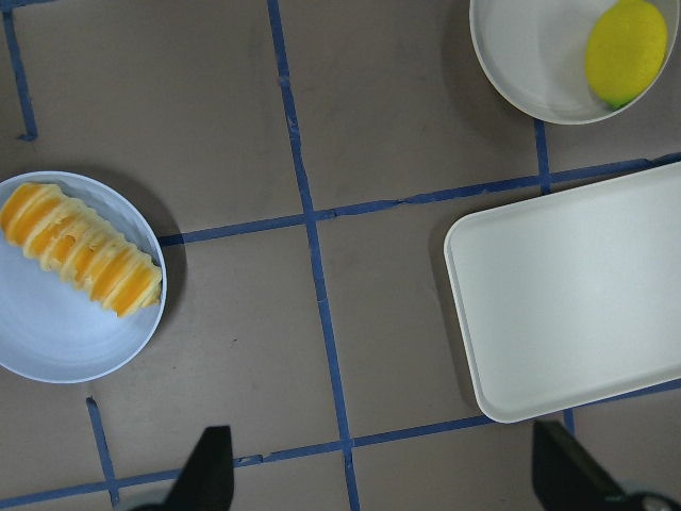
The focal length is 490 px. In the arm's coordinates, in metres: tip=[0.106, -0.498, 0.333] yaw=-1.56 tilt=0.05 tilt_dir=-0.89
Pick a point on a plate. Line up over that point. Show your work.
Plate: at (566, 277)
Going straight down, the gripper lands at: (343, 292)
Gap right in the image ≈ 0.229 m
Gap up in the image ≈ 0.012 m
Image right, in the arm's axes = (cos(yaw), sin(yaw)) = (cos(-1.56), sin(-1.56)) = (0.011, -1.000)
Image up, in the arm's axes = (-sin(yaw), cos(yaw)) = (1.000, 0.011)
Move = gap right × image right + gap up × image up = 0.229 × (0.011, -1.000) + 0.012 × (1.000, 0.011) = (0.015, -0.229) m
Target = tip + move = (0.106, -0.498) + (0.015, -0.229) = (0.121, -0.727) m
Distance to move = √(0.015² + (-0.229)²) = 0.229 m
Lined up before the move (within 0.02 m)? 0.229 ≥ 0.02, so no
